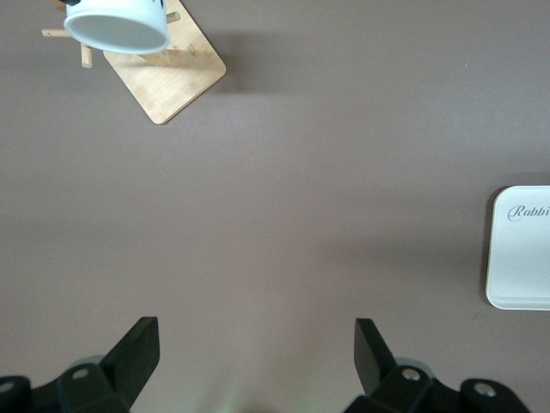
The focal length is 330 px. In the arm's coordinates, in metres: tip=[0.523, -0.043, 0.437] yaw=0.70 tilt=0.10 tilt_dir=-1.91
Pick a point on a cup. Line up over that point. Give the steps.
Cup: at (119, 26)
Spot straight below the gripper: (293, 210)
Gap right in the picture ≈ -0.153 m
Gap up in the picture ≈ 0.218 m
Picture right, in the arm's axes = (cos(yaw), sin(yaw)) = (cos(0.70), sin(0.70)) = (0.765, 0.644)
Picture up, in the arm's axes = (-sin(yaw), cos(yaw)) = (-0.644, 0.765)
Move = gap right × picture right + gap up × picture up = -0.153 × (0.765, 0.644) + 0.218 × (-0.644, 0.765) = (-0.257, 0.068) m
New position = tip + move = (0.523, -0.043) + (-0.257, 0.068) = (0.266, 0.025) m
Length of the move = √((-0.257)² + 0.068²) = 0.266 m
Lined up before the move (within 0.02 m)? 0.266 ≥ 0.02, so no
